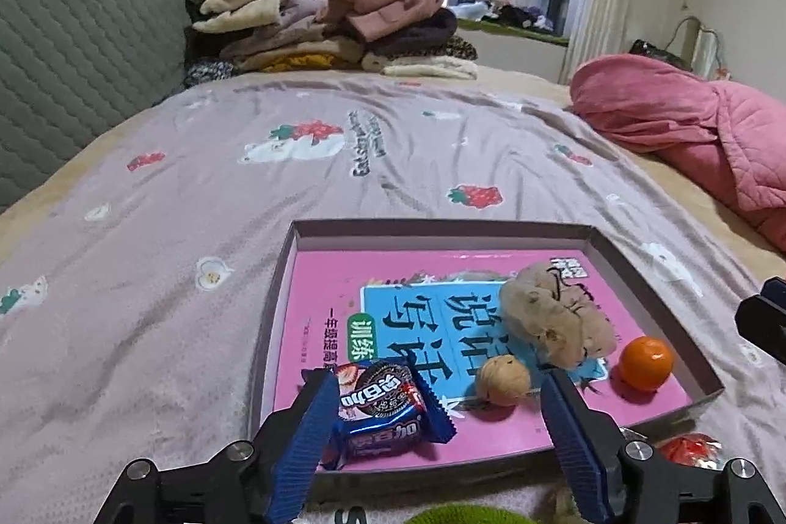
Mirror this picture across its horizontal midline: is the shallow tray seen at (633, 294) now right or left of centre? right
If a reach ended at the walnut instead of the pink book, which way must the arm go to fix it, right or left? left
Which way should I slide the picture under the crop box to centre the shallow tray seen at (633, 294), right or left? left
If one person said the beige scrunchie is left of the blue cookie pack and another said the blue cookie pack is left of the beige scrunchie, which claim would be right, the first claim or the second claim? the second claim
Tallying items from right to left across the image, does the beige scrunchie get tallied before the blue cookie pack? yes
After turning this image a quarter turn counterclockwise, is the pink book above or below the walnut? below
